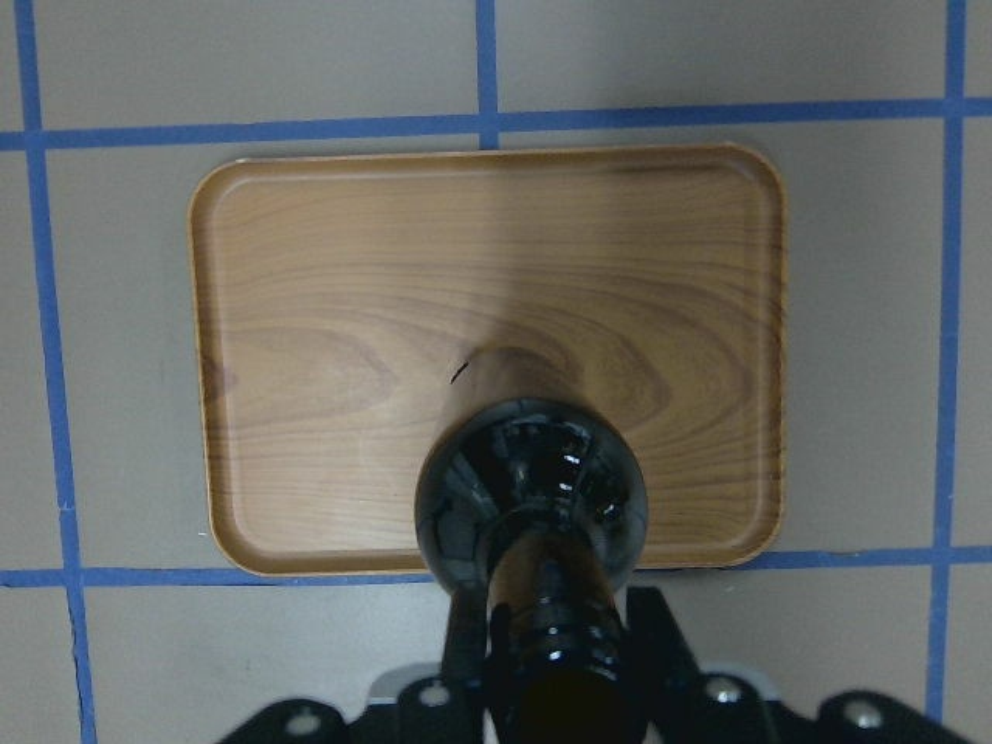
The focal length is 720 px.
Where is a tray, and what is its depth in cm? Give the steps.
Pixel: (465, 295)
Edge pixels: (199, 370), (785, 354)
Apparent span = √((785 - 199)² + (370 - 354)²) = 586 px
Real span ≈ 31.4 cm
Distance = focal length × real span / apparent span = 720 × 31.4 / 586 = 38.6 cm
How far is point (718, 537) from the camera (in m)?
0.395
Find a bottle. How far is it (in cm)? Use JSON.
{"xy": [527, 496], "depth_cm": 19.6}
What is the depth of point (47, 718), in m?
0.410
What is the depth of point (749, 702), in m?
0.111
